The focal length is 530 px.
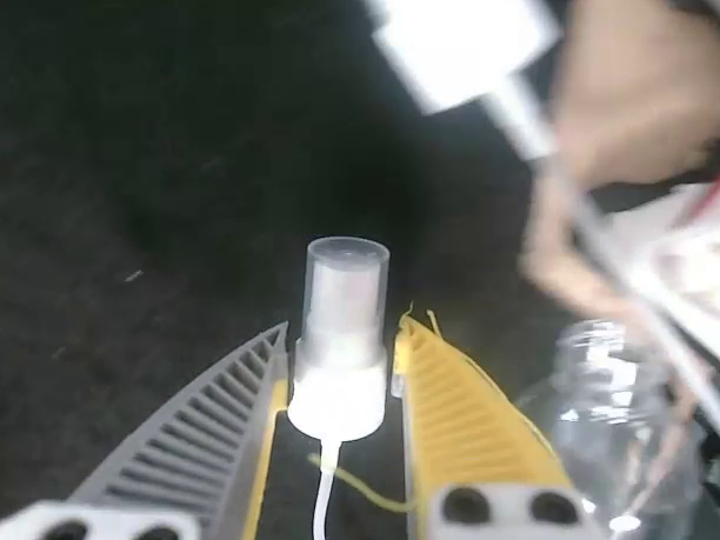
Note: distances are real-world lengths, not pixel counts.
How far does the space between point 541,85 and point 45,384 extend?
0.14 meters

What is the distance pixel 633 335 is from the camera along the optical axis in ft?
0.45

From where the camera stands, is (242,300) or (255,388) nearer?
(255,388)

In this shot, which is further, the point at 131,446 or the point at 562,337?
the point at 562,337

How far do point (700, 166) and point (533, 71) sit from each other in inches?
1.75

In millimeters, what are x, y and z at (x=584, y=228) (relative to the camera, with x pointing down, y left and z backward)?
(-10, -52, -126)

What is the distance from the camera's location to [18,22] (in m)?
0.11

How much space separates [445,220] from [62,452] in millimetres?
125

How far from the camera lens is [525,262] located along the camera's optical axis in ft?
0.42

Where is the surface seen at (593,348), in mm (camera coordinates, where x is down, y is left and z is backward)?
(20, -59, -137)

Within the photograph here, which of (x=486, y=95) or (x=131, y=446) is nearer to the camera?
(x=131, y=446)

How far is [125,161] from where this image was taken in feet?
0.39

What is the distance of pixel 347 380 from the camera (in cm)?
11.7

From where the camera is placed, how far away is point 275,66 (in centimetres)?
11.1

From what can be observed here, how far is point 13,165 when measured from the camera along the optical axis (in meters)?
0.12

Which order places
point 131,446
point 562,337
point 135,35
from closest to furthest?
point 131,446
point 135,35
point 562,337

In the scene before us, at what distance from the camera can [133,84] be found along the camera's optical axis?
0.11 metres

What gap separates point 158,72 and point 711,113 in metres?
0.12

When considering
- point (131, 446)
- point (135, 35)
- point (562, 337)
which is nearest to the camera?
point (131, 446)

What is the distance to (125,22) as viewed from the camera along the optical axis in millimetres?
108

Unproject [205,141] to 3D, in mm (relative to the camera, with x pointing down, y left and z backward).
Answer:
(-28, 34, -117)

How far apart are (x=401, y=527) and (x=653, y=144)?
127 mm

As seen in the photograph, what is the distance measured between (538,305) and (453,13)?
0.07 m
